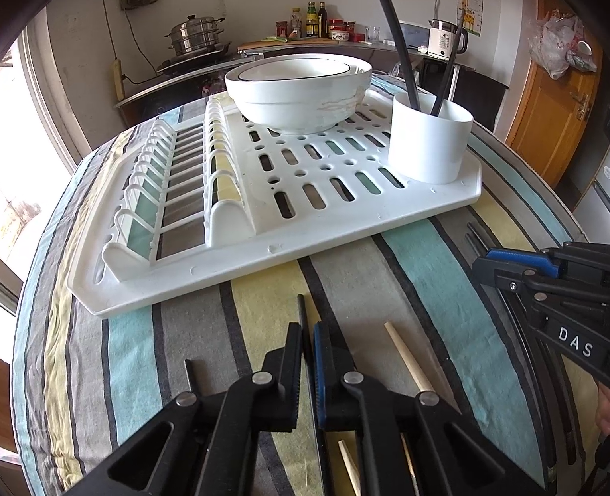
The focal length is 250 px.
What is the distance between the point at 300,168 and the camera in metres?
0.205

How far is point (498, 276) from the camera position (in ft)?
0.392

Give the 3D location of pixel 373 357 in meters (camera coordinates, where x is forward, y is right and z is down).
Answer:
(0.115, 0.036, 0.057)

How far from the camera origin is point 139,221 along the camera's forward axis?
15.3 cm

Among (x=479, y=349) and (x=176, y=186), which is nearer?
(x=479, y=349)

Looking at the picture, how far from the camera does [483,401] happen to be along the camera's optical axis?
0.091 metres

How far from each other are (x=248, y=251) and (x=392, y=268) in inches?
3.54

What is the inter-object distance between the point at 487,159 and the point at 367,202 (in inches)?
8.49

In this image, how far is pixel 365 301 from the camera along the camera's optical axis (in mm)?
135

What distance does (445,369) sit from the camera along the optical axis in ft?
0.349

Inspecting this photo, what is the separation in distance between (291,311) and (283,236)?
47 millimetres

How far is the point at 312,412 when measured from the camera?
0.100 meters

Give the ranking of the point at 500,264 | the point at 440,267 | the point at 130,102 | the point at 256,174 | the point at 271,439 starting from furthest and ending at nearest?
the point at 130,102 → the point at 256,174 → the point at 440,267 → the point at 500,264 → the point at 271,439

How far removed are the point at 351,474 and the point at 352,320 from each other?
84mm

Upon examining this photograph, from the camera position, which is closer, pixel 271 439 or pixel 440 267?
pixel 271 439

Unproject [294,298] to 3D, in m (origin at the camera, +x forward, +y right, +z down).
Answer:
(0.138, -0.006, 0.029)

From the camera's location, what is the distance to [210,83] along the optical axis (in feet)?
3.078

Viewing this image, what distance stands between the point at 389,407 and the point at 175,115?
1.597 feet

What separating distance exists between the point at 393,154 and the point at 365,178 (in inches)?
1.47

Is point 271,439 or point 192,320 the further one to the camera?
point 192,320

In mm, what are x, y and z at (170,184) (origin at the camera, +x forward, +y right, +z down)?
(210, -131, -64)

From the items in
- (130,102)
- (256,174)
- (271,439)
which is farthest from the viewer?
(130,102)

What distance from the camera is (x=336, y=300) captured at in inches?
5.37
